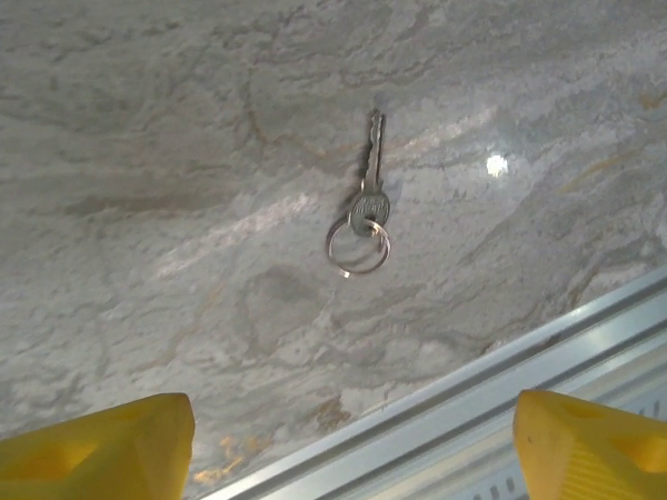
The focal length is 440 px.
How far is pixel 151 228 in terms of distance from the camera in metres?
0.130

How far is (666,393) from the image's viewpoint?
245 millimetres

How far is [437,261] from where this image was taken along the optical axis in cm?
16.1

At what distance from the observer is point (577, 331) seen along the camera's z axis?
19.9cm

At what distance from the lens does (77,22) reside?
0.104 meters

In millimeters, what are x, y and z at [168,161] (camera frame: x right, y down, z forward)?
(-46, -25, 123)

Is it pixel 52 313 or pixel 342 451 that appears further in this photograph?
pixel 342 451

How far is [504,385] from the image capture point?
20.2cm

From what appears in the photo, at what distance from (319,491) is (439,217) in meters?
0.143

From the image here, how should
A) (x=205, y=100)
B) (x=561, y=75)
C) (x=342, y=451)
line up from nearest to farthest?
(x=205, y=100) < (x=561, y=75) < (x=342, y=451)

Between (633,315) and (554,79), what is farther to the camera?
(633,315)

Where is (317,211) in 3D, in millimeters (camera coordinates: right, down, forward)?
(-5, -12, 141)

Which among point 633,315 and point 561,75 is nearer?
point 561,75

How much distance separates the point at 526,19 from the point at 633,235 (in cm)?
10.7

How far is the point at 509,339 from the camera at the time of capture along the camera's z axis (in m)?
0.190

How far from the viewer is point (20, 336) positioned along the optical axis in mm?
135

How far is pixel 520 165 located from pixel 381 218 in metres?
0.053

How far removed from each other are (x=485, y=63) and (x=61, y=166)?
0.407 ft

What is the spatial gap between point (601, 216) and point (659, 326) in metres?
0.088

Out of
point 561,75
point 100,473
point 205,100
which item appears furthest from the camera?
point 561,75

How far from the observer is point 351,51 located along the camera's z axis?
121 millimetres

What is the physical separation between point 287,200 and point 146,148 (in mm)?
42

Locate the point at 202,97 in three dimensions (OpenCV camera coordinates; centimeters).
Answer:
(-3.5, -4.1, 11.7)
